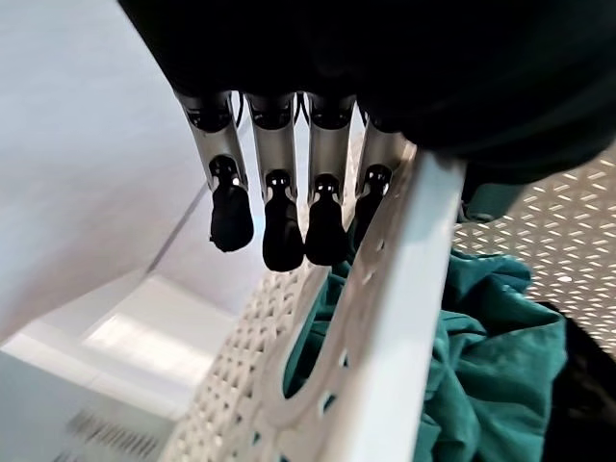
Pixel (554, 111) lies at roughly 53 millimeters from the camera.
Seen from the camera, pixel (217, 152) lies at a depth of 112 millimeters.
Between pixel (261, 433) and pixel (291, 234), the distance is 78 millimeters.
From where the picture was taken, pixel (291, 234) is about 119 millimeters away.
Looking through the camera, pixel (278, 141) is about 114 millimeters away.
Ranking pixel (419, 222) and pixel (266, 164) by depth, the farther comes out as pixel (266, 164).
Seen from the camera, pixel (261, 433) lies at a depth of 115 millimeters.
In the real scene, pixel (554, 111) and pixel (266, 164) are separated by 91 millimeters, point to point.
